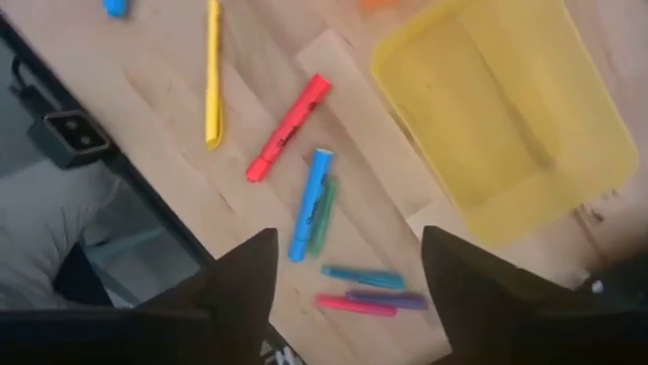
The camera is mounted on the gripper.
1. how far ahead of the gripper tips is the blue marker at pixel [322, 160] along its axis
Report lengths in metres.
0.202 m
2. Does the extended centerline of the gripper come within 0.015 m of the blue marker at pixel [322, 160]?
No
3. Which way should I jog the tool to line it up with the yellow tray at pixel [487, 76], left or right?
Right
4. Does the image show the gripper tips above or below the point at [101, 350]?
Above
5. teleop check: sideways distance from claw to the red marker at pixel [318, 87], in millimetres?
Left by 14 mm
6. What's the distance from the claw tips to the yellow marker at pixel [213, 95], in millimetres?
251 mm
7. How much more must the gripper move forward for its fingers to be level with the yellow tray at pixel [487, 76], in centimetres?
21.1 cm
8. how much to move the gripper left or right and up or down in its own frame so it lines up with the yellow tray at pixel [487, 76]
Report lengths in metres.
Right by 0.137 m / up by 0.044 m
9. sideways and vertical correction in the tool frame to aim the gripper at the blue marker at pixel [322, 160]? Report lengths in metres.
Left by 0.010 m / down by 0.032 m
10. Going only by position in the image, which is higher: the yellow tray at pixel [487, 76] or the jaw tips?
The yellow tray at pixel [487, 76]
